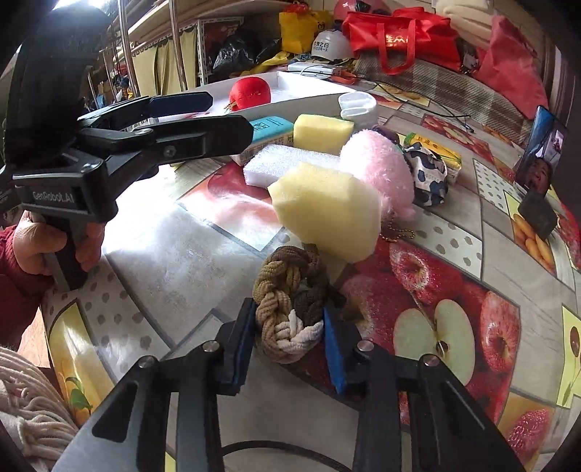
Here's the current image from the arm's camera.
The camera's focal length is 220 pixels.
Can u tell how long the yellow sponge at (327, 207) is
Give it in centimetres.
7 cm
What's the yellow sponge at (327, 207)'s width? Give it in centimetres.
4 cm
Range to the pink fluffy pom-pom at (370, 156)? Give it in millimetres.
135 mm
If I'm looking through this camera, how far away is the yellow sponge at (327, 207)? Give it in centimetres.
11 cm
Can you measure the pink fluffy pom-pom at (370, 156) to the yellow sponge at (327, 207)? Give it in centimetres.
6 cm
